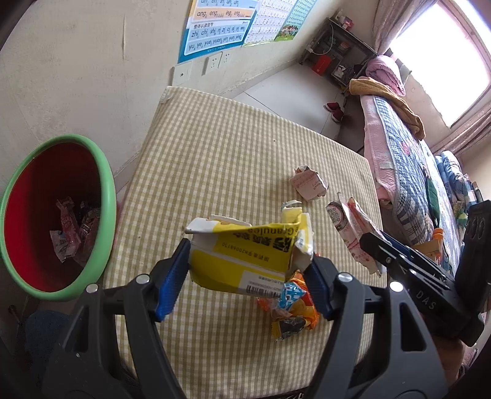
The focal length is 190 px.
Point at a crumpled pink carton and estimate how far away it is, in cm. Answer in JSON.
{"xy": [308, 183], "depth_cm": 31.2}
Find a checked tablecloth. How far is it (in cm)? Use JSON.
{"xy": [221, 160], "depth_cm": 29.8}
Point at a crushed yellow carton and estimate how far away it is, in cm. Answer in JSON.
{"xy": [249, 255], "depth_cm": 9.8}
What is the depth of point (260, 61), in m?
1.006
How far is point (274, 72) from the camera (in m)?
1.383
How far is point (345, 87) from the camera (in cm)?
182.9
